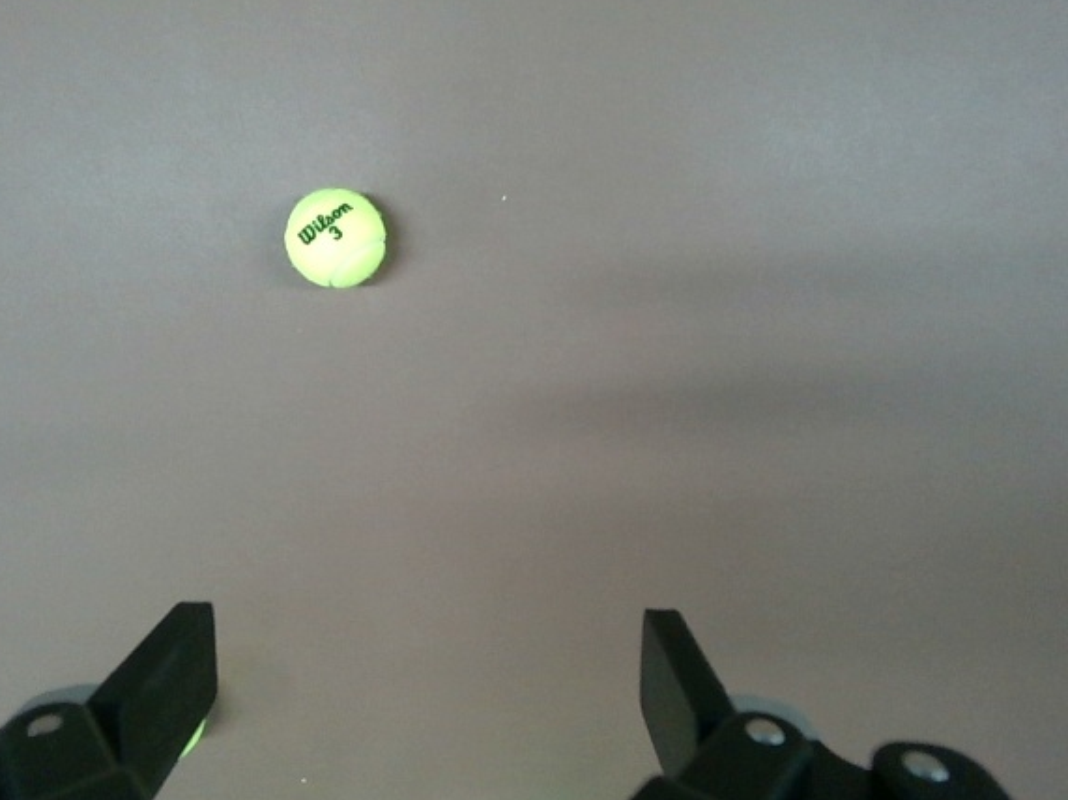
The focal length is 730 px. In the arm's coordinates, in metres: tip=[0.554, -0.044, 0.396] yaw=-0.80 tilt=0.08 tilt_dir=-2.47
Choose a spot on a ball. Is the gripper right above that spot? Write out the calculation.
Ball: at (333, 238)
Where the gripper would land: (466, 367)
Error right in the image ≈ -0.084 m
Error up in the image ≈ 0.100 m
Image right, in the arm's axes = (cos(yaw), sin(yaw)) = (cos(-0.80), sin(-0.80)) = (0.697, -0.717)
Image up, in the arm's axes = (-sin(yaw), cos(yaw)) = (0.717, 0.697)
Move = error right × image right + error up × image up = -0.084 × (0.697, -0.717) + 0.100 × (0.717, 0.697) = (0.013, 0.130) m
New position = tip + move = (0.554, -0.044) + (0.013, 0.130) = (0.567, 0.086) m
Distance to move = √(0.013² + 0.130²) = 0.131 m
Lined up (within 0.02 m)? 0.131 ≥ 0.02, so no
